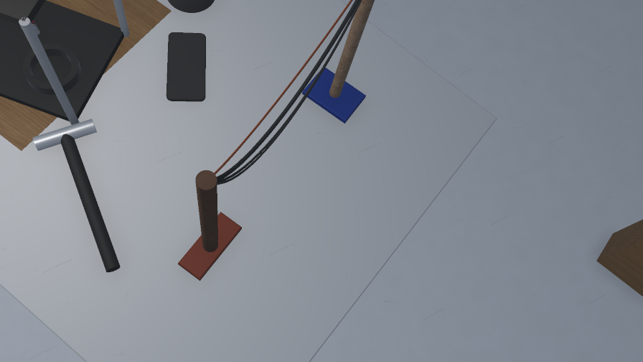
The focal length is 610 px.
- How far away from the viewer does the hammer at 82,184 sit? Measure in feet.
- 3.7 feet.
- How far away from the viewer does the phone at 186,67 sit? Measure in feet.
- 4.1 feet.
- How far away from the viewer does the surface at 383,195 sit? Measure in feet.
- 4.0 feet.
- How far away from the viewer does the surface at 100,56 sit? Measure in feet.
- 4.0 feet.
